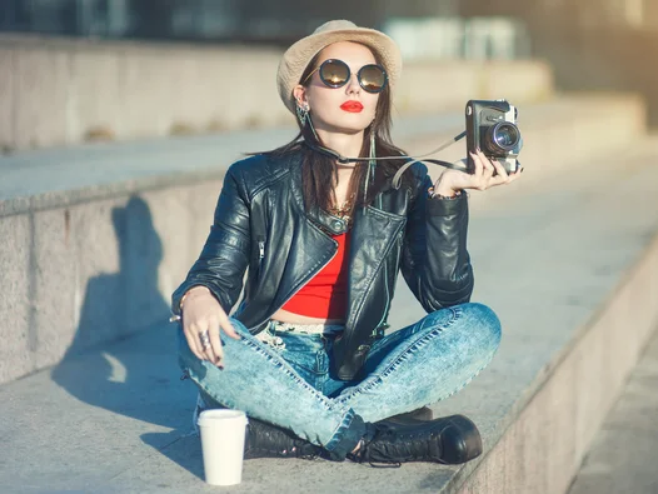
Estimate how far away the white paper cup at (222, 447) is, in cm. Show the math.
Opposite edges: (222, 408), (222, 486)
Physical size ≈ 18.2 cm
Apparent size = 486 − 408 = 78 px
Focal length ≈ 1230 px
Depth = focal length × physical size ÷ apparent size = 1230 × 18.2 ÷ 78 = 287.0 cm
